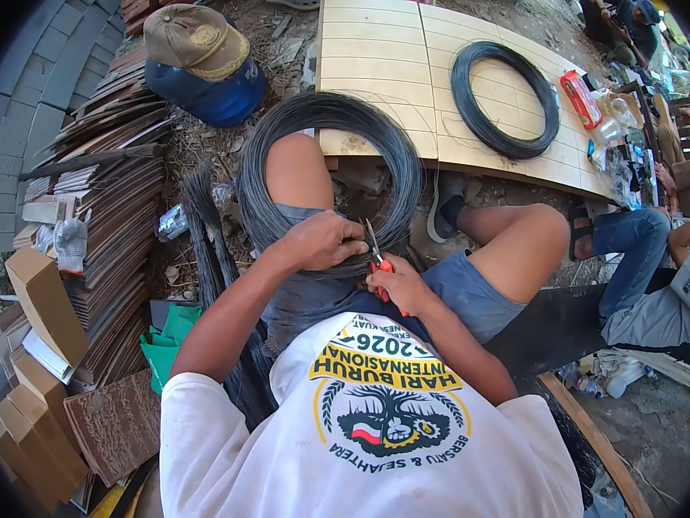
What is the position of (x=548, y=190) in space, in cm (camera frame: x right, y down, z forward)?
(82.9, -28.7, 82.1)

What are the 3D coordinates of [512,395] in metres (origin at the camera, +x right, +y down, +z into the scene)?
(0.275, 0.224, 0.328)

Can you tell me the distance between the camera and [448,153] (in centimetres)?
51.5

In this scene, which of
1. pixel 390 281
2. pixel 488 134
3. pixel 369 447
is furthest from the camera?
pixel 488 134

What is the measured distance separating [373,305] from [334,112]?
0.388m

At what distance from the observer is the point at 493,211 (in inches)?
19.02

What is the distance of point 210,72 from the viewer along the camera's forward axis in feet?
1.360

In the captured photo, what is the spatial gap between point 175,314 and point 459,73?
2.832ft

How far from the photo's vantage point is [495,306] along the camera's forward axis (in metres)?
0.378

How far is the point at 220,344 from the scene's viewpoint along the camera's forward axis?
303mm

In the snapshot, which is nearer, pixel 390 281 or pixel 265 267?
pixel 265 267

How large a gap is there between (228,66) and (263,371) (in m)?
0.704

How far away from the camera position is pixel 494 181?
81.2 cm

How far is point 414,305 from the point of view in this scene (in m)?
0.399

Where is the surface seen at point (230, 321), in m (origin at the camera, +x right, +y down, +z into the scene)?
(-0.150, 0.081, 0.316)

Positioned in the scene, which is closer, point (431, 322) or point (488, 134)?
point (431, 322)

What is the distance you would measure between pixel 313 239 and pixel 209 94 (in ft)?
1.898

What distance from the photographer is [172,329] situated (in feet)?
1.746

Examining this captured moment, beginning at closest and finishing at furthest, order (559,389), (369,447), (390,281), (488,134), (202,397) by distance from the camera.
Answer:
1. (369,447)
2. (202,397)
3. (390,281)
4. (488,134)
5. (559,389)

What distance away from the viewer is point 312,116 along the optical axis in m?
0.466

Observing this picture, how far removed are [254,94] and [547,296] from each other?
1.113 meters

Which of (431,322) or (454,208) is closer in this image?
(431,322)

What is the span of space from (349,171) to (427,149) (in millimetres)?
270
